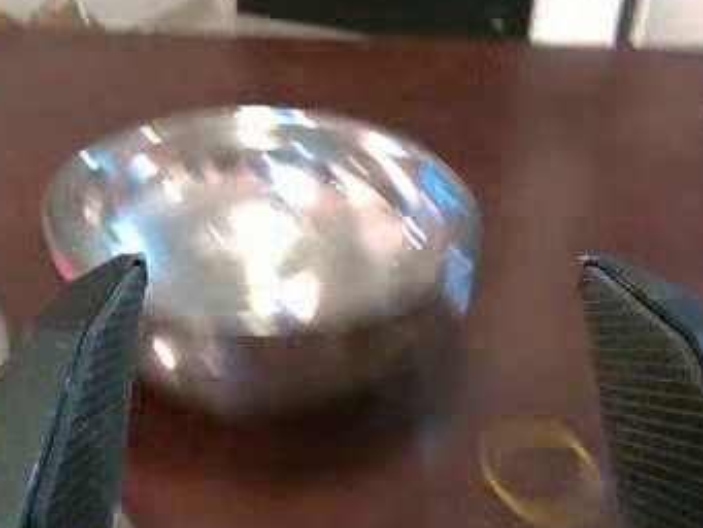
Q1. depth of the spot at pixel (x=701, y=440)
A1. About 0.082 m from the camera.

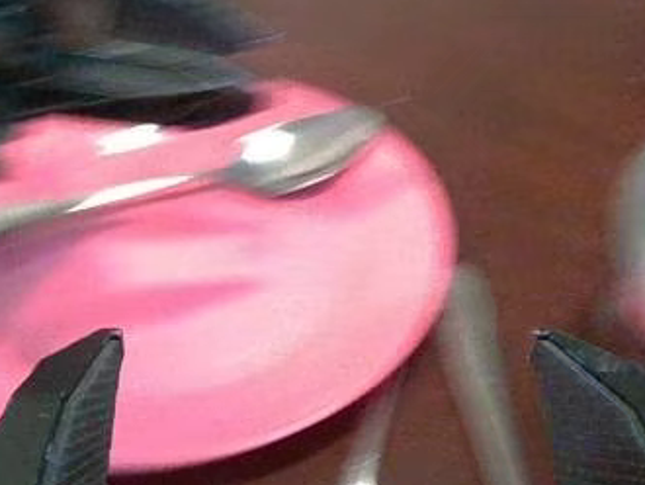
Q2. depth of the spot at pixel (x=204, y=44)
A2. About 0.229 m from the camera.

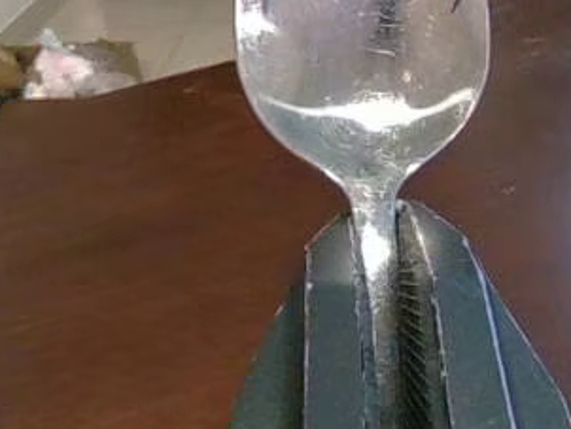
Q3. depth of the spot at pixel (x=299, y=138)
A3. About 0.117 m from the camera.

